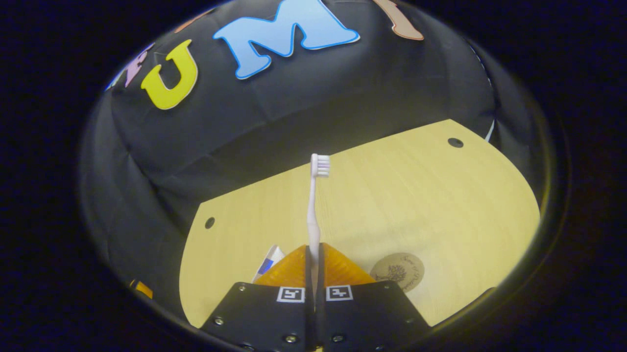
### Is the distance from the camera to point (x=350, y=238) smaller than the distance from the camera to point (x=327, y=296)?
No.

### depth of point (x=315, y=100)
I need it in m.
Around 0.382 m.

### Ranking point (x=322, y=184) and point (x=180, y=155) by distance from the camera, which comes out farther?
Point (x=180, y=155).

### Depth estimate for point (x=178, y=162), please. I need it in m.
Around 0.547 m.

